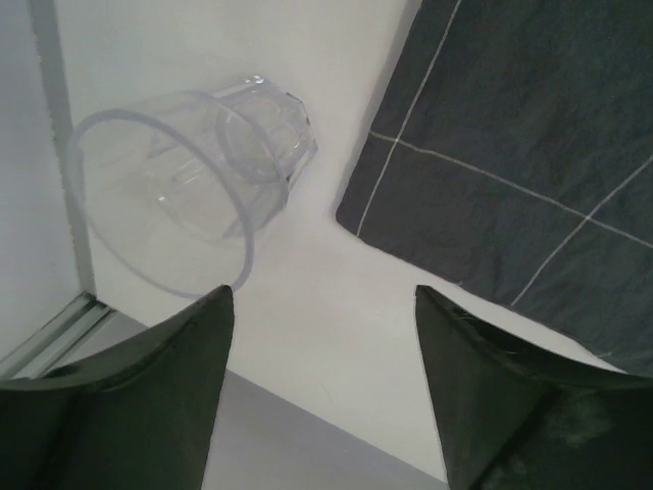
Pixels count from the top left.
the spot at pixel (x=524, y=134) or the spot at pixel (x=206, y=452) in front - The spot at pixel (x=206, y=452).
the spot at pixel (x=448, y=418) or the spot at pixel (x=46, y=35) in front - The spot at pixel (x=448, y=418).
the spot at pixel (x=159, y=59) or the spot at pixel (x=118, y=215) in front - The spot at pixel (x=159, y=59).
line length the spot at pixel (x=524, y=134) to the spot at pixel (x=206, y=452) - 0.172 m.
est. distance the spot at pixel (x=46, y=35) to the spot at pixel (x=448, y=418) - 0.301 m.
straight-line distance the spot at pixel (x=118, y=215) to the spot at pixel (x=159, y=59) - 0.143 m.
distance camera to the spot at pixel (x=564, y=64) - 0.152 m.
